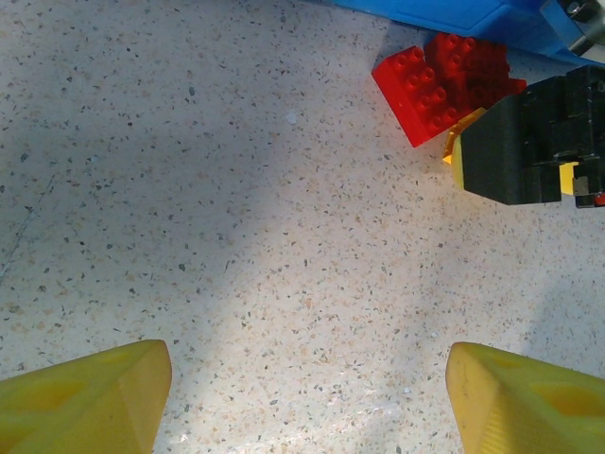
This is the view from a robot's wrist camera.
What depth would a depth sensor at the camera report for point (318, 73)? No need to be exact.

10 inches

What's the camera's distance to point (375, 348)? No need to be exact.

9 inches

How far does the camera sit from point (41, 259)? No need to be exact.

7 inches

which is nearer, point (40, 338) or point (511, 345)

Point (40, 338)

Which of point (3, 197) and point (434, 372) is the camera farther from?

Point (434, 372)

